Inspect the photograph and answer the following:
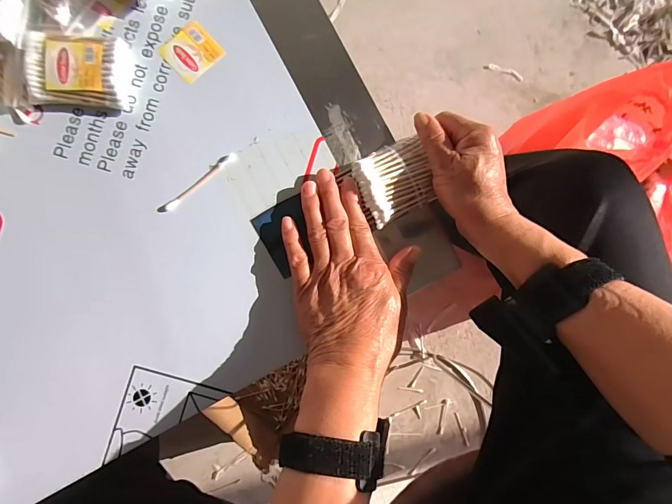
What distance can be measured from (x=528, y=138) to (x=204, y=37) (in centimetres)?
53.4

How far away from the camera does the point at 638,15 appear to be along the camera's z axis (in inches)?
33.14

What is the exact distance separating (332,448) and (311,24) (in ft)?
1.13

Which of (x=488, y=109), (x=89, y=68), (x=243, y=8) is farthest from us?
(x=488, y=109)

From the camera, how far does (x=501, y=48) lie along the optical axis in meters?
0.83

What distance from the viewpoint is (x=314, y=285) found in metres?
0.30

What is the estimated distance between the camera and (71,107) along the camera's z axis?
1.025ft

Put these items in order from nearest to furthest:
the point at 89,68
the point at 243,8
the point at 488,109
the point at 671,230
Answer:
the point at 89,68 < the point at 243,8 < the point at 671,230 < the point at 488,109

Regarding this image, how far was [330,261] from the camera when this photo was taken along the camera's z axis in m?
0.30

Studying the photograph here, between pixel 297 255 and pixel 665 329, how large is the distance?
0.25 meters

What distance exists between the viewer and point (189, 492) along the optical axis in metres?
0.38

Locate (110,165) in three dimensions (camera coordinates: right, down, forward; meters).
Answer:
(-0.191, -0.074, 0.313)

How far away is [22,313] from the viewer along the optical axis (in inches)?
12.84

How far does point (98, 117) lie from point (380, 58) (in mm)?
662

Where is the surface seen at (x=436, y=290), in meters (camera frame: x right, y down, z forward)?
(0.215, 0.082, 0.792)

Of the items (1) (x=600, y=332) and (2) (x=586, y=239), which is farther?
(2) (x=586, y=239)

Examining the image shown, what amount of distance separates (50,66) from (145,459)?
0.37 metres

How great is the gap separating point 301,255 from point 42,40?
27.0 centimetres

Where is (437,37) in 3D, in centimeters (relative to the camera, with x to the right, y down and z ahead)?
(22.5, -47.5, 82.1)

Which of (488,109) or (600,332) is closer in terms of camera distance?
(600,332)

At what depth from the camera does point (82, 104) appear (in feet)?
1.00

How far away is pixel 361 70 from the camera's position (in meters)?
0.82
